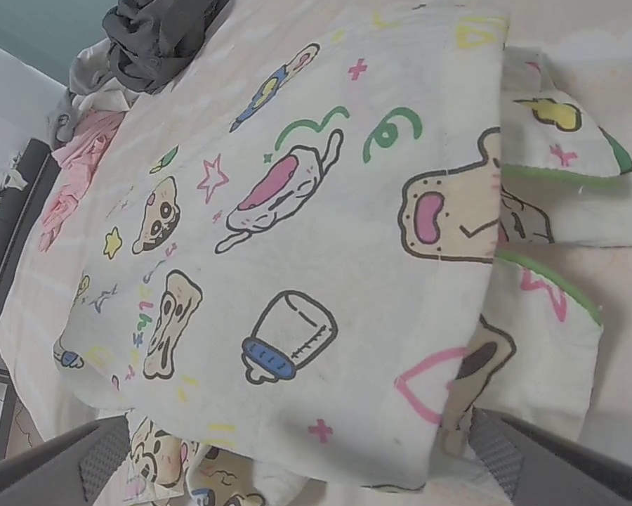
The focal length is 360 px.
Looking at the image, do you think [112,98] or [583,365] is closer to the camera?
[583,365]

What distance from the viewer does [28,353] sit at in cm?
49.2

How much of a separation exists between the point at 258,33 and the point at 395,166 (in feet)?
1.032

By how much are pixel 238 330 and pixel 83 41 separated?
2.470 metres

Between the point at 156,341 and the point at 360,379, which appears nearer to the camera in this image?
the point at 360,379

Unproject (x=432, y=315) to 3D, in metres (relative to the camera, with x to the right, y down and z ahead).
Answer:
(0.030, 0.016, 0.092)

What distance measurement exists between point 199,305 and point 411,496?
0.104m

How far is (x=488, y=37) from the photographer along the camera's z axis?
0.293 ft

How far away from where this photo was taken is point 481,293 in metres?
0.087

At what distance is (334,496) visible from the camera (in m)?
0.124

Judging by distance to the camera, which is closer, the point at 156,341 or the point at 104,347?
the point at 156,341

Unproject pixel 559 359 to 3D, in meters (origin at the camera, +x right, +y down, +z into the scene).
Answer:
(0.064, 0.028, 0.084)

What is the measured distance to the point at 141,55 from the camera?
427mm

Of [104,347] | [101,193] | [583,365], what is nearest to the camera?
[583,365]

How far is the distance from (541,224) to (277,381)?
9.8 cm

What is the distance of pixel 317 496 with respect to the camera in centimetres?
12.7

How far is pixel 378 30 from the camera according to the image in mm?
117

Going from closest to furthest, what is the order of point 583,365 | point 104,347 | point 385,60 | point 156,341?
1. point 583,365
2. point 385,60
3. point 156,341
4. point 104,347

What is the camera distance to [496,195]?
0.087 meters

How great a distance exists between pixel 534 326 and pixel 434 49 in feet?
0.275

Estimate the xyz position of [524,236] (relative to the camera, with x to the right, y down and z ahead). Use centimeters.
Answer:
(6.7, -0.5, 10.8)

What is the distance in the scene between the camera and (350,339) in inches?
4.10

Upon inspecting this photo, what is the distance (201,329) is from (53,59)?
106.78 inches
